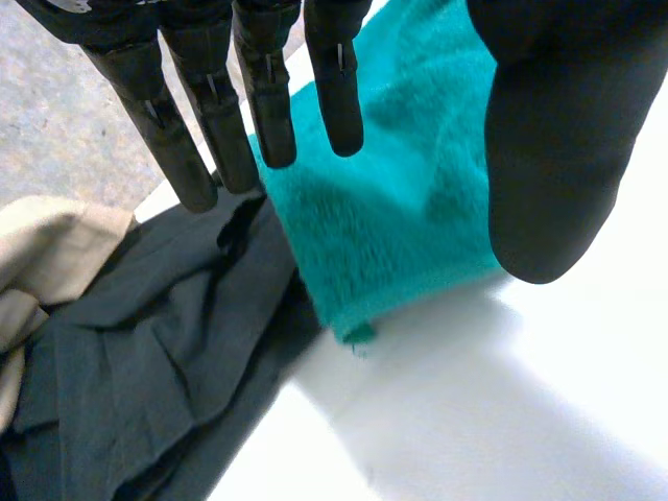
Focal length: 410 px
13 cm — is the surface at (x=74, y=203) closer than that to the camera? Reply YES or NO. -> NO.
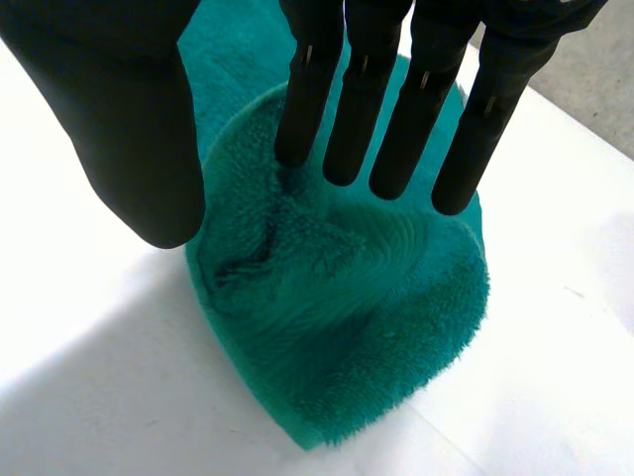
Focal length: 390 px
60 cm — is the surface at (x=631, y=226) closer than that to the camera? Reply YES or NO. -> YES.
